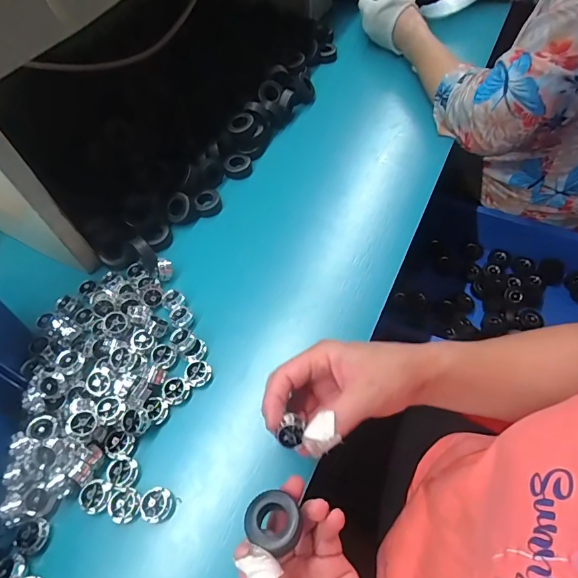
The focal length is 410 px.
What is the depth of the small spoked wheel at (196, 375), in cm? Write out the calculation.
Edges: (184, 374), (212, 374)
Actual size ~ 2.7 cm
Size in pixels = 212 - 184 = 28 px
Depth = focal length * actual size / size in pixels = 410 * 2.7 / 28 = 39.5 cm
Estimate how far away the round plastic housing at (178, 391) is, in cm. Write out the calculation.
Edges: (161, 389), (190, 389)
Actual size ~ 2.7 cm
Size in pixels = 190 - 161 = 29 px
Depth = focal length * actual size / size in pixels = 410 * 2.7 / 29 = 38.2 cm
